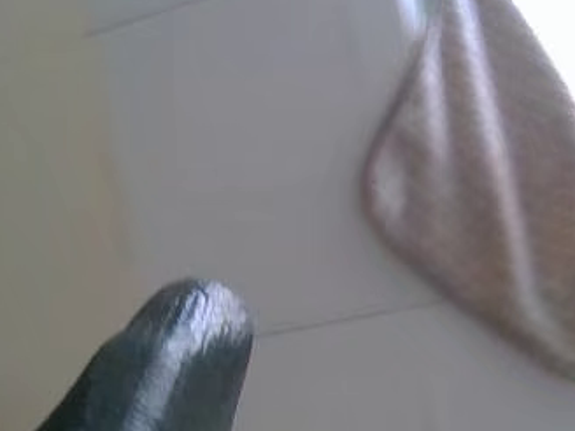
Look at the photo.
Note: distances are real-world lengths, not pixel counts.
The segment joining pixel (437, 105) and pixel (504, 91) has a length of 4.5cm.
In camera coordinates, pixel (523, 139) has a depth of 44.1cm.
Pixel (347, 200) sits 47.7cm from the camera.
